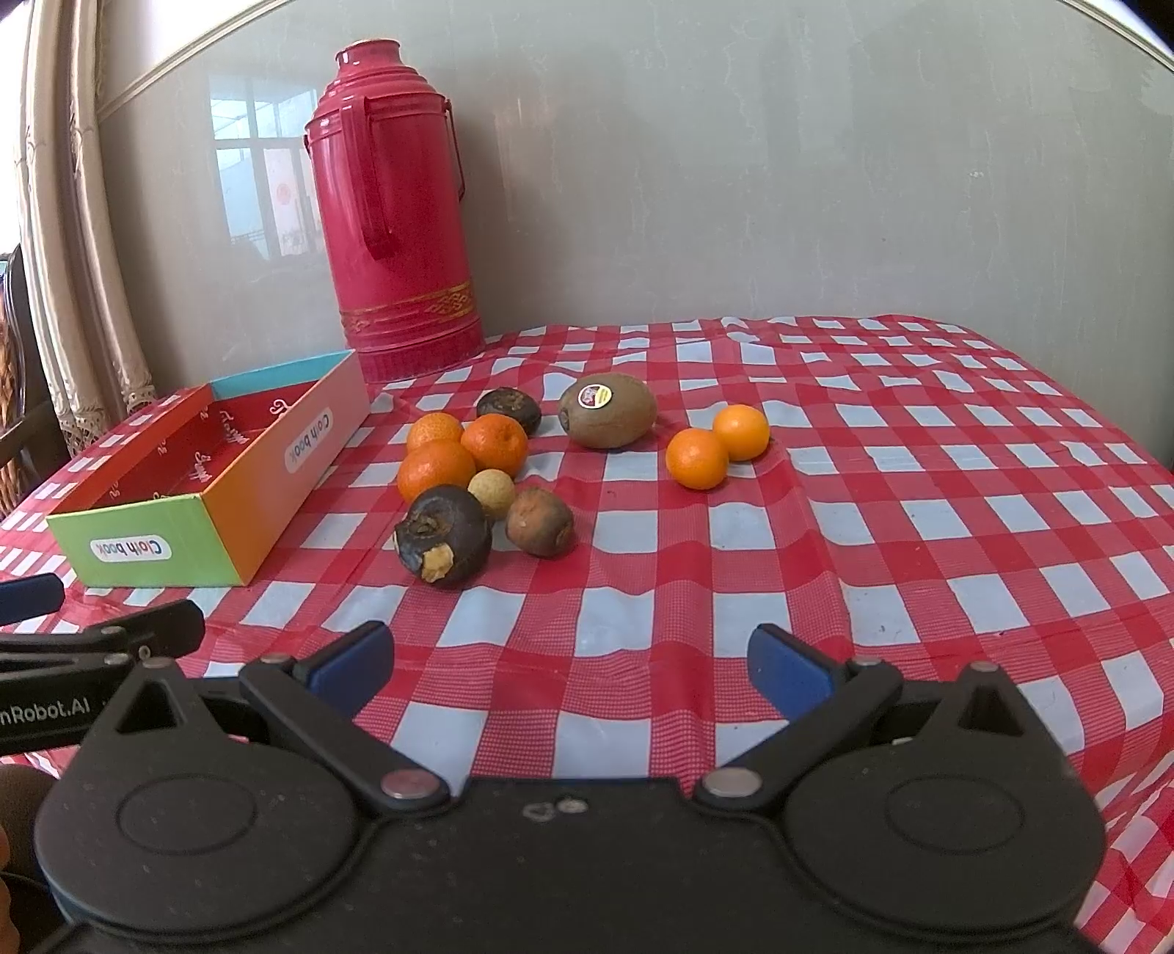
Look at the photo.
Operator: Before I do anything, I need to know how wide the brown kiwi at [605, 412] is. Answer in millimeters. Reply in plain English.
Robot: The true width of the brown kiwi at [605, 412] is 58mm.
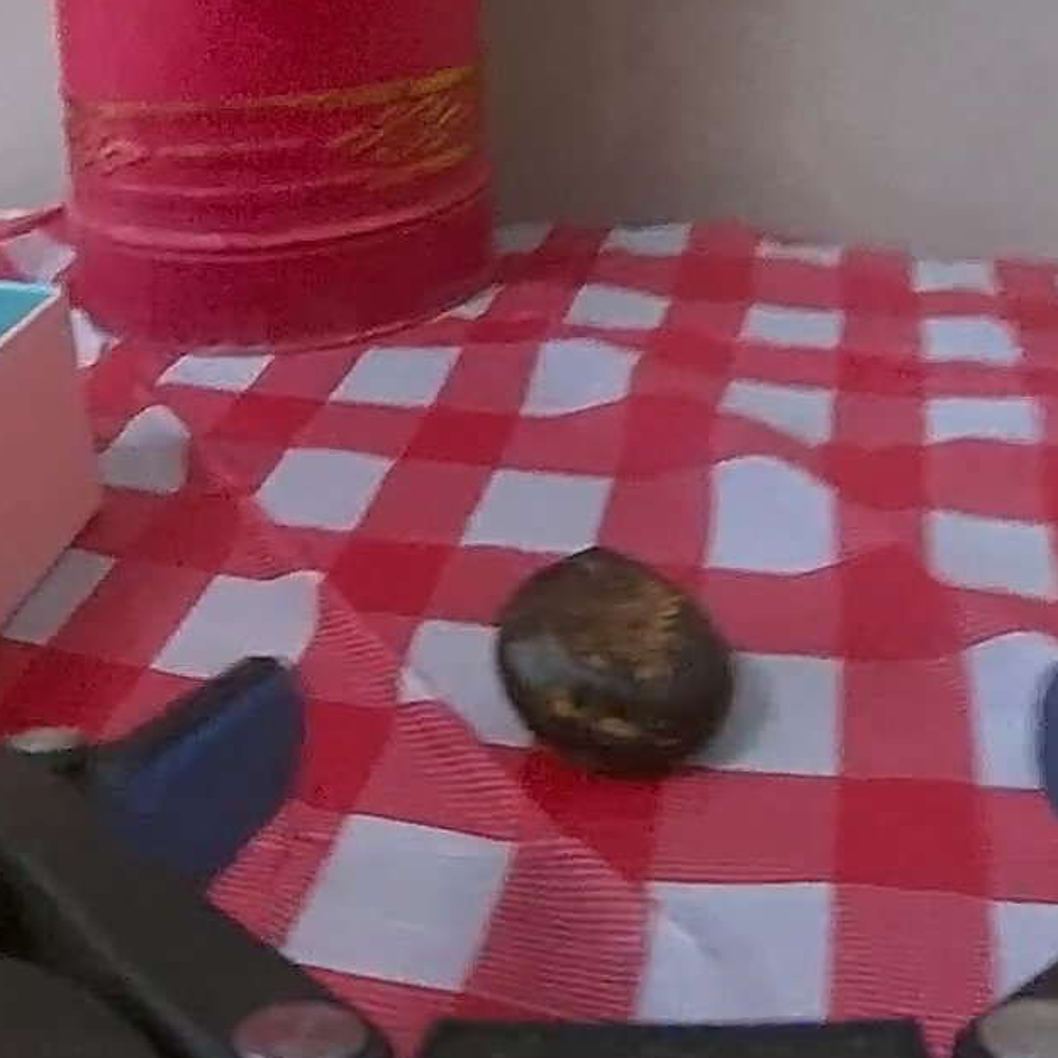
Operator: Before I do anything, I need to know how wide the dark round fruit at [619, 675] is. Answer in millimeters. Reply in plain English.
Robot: The true width of the dark round fruit at [619, 675] is 42mm.
